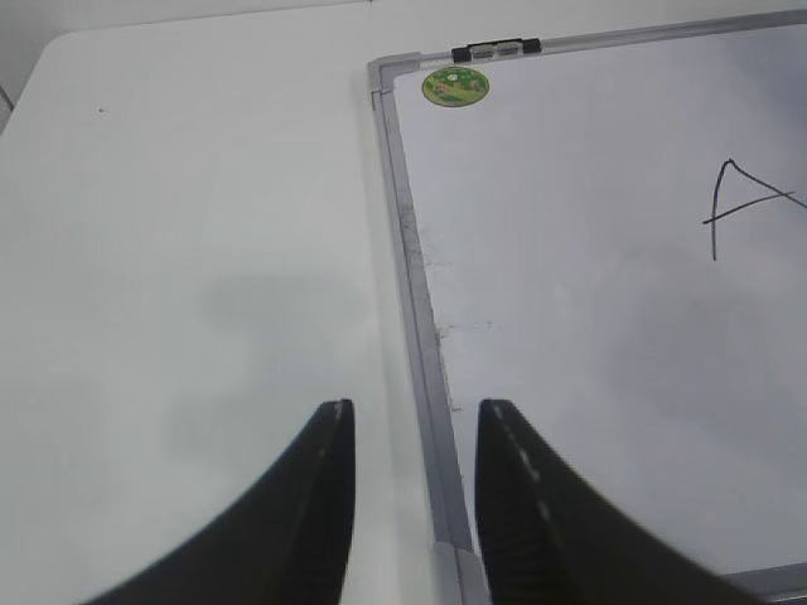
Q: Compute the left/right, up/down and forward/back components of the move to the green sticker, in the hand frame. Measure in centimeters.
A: 3.7cm to the right; 4.2cm up; 43.8cm forward
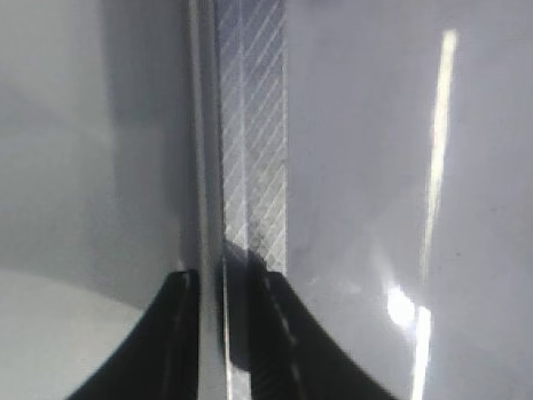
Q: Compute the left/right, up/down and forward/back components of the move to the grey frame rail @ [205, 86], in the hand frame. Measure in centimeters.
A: 0.5cm to the left; 4.9cm up; 1.5cm forward
